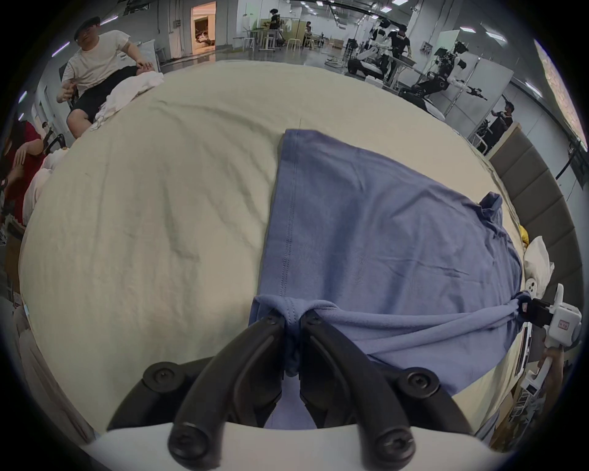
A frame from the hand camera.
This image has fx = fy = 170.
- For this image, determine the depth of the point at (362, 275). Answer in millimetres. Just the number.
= 159
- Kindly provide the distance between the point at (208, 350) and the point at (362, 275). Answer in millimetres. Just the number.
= 153
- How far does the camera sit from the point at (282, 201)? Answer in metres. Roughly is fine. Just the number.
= 0.17
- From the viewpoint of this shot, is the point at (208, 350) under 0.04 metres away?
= No
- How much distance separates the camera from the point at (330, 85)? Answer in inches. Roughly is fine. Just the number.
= 15
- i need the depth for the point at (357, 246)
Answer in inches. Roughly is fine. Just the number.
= 7
